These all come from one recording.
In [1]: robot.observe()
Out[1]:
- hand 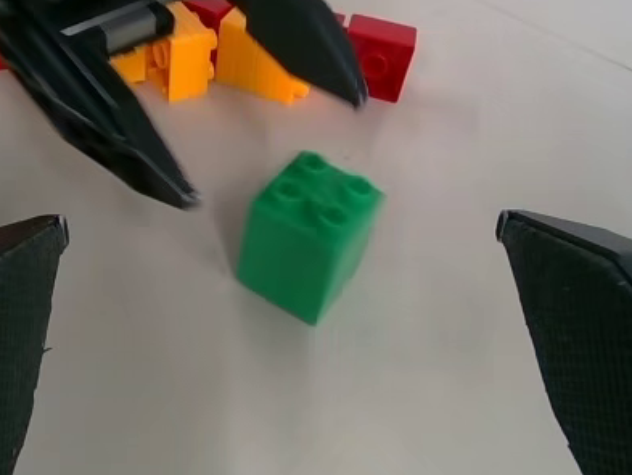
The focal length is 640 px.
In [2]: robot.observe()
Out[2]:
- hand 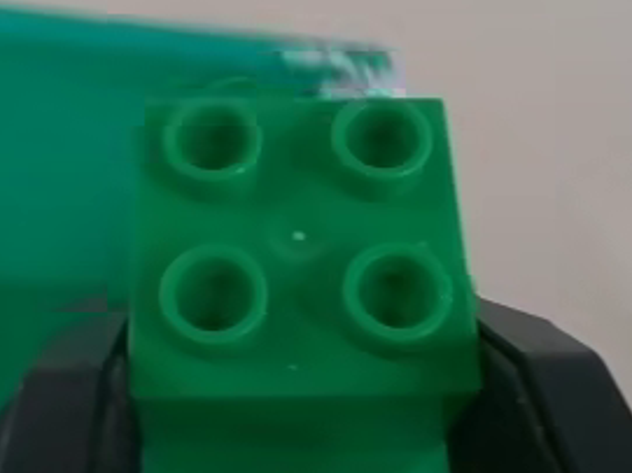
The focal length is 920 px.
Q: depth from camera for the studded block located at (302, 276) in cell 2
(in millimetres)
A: 85
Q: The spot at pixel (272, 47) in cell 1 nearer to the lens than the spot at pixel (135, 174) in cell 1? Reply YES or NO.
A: NO.
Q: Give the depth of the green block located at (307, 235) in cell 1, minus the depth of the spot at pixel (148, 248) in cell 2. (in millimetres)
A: 97
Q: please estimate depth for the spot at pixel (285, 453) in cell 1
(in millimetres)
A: 174
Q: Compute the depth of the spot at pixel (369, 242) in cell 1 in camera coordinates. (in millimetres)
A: 231
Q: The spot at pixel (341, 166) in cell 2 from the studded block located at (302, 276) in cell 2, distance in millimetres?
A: 11
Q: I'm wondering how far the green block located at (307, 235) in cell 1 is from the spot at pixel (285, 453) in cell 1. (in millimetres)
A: 59
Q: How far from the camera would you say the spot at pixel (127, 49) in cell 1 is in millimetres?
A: 201
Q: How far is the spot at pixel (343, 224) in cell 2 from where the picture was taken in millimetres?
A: 88
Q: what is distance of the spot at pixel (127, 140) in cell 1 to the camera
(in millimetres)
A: 158
